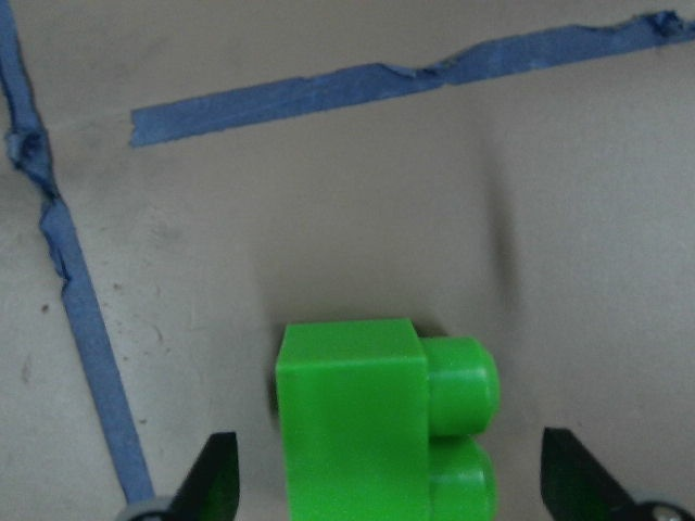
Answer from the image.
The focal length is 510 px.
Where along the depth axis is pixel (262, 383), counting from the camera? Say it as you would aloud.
six inches
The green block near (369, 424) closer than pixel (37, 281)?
yes
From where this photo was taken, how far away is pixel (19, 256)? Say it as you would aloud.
six inches
